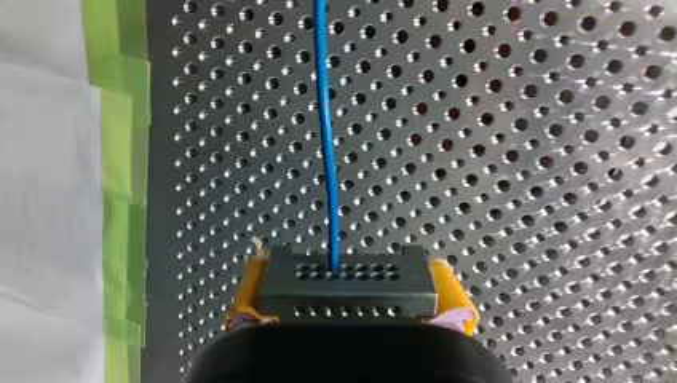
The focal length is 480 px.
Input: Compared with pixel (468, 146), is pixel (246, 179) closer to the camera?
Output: no
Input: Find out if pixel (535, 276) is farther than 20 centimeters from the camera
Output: yes
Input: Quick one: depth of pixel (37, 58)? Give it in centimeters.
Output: 36.0
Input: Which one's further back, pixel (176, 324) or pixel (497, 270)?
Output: pixel (176, 324)
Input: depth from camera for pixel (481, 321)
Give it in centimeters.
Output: 34.9
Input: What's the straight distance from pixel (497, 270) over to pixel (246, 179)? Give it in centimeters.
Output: 18.9
